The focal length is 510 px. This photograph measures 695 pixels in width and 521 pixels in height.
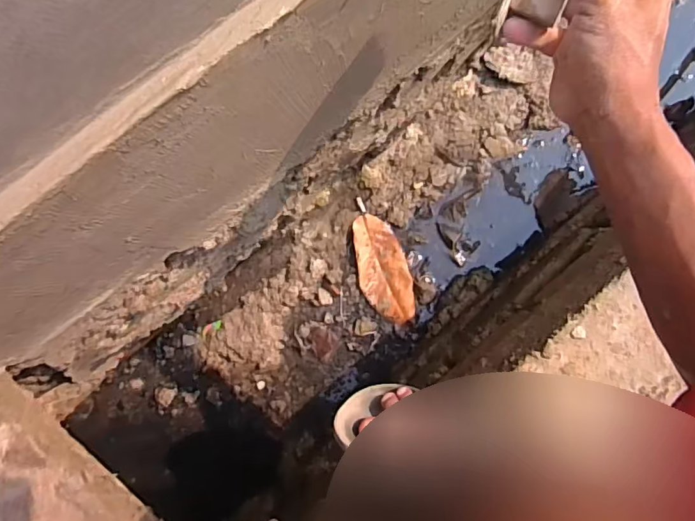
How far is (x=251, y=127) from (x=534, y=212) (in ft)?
2.158

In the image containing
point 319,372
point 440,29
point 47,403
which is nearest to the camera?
point 440,29

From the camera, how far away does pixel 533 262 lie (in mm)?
809

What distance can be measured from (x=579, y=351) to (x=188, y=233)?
0.435 meters

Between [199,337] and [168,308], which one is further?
[199,337]

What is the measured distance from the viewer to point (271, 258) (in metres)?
0.929

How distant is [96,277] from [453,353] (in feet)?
1.553

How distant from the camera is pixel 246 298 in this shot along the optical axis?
917 millimetres

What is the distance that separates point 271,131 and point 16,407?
0.325 metres

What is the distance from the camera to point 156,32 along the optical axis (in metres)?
0.284

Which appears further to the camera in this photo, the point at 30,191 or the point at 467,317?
the point at 467,317

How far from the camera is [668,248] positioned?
0.315 m

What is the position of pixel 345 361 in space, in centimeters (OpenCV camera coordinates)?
(-0.3, 18.1, 90.3)

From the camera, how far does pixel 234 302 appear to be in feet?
3.037

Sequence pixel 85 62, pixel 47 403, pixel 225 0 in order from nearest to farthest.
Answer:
pixel 85 62 < pixel 225 0 < pixel 47 403

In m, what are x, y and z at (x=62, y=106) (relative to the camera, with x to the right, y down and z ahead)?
(-0.153, -0.083, 0.284)

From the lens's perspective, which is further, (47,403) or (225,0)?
(47,403)

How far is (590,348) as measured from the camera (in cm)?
54.6

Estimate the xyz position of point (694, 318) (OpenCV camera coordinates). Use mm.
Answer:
(230, 38, 321)

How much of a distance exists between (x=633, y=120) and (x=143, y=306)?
0.497m

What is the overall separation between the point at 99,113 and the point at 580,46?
0.286m

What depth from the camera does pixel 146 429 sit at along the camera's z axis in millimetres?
844

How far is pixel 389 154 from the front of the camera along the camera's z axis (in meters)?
0.913
